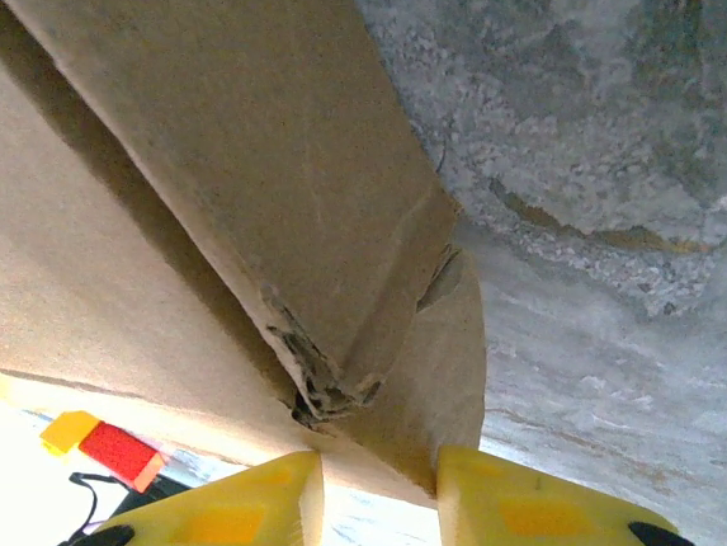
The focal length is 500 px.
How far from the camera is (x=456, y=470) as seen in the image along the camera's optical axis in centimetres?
7.9

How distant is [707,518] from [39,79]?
0.574ft

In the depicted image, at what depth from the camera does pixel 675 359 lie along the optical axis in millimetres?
102

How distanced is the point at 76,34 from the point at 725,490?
16.0 centimetres

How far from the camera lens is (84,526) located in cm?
52.6

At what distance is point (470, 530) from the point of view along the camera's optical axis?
0.064 metres

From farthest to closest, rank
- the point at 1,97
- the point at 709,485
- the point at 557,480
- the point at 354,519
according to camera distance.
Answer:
the point at 354,519 > the point at 709,485 > the point at 557,480 > the point at 1,97

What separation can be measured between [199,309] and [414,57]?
0.055 m

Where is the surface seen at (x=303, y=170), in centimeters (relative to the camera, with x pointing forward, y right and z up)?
(6.8, -0.8, 1.4)

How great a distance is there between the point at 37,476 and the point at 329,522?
61.5cm

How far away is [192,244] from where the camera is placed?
0.203ft

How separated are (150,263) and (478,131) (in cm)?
5.9

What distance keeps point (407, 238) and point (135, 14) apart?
51mm

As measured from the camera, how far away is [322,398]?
0.240 feet

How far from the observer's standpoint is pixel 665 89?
0.070m

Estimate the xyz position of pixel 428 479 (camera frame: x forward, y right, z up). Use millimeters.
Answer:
(99, 13, -42)

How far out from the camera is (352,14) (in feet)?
0.254

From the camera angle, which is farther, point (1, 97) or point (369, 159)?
point (369, 159)

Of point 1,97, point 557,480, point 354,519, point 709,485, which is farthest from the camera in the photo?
point 354,519

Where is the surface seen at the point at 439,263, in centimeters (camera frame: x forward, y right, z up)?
(9.6, 1.5, 0.2)

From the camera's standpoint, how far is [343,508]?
286 mm

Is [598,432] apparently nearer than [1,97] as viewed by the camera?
No
